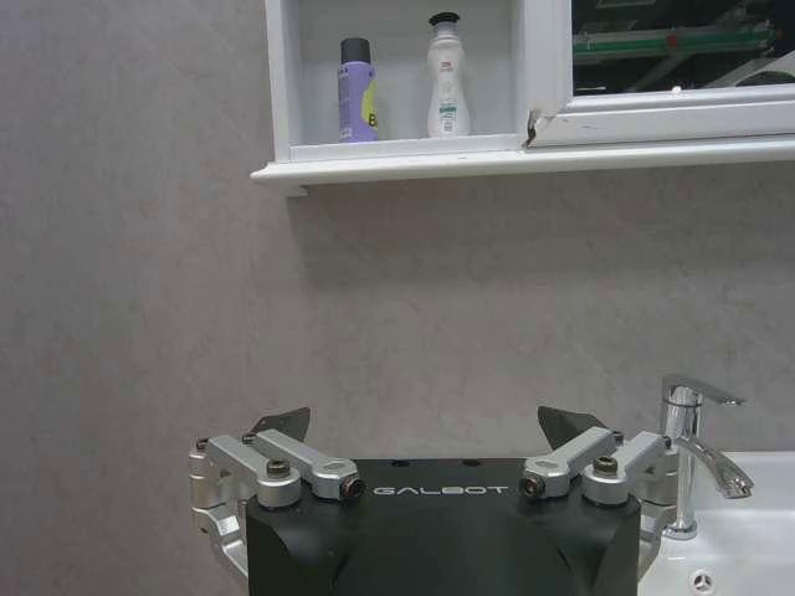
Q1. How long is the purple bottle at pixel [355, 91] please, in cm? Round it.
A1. 12 cm

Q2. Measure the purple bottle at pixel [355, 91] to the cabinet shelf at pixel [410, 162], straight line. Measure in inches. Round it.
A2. 5 in

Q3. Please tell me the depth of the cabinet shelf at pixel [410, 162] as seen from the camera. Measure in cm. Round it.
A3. 52 cm

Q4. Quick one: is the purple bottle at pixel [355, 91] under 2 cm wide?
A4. no

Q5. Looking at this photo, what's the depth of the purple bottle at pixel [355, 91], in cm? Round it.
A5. 55 cm

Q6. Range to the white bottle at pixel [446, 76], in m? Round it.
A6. 0.56 m

